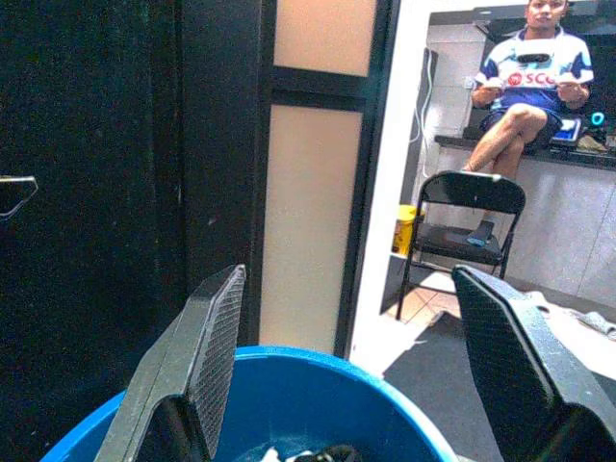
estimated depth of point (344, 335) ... 1145 millimetres
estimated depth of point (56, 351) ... 296 millimetres
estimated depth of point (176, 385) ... 69 millimetres
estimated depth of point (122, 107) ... 291 millimetres
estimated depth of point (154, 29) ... 293 millimetres
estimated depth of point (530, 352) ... 74 millimetres
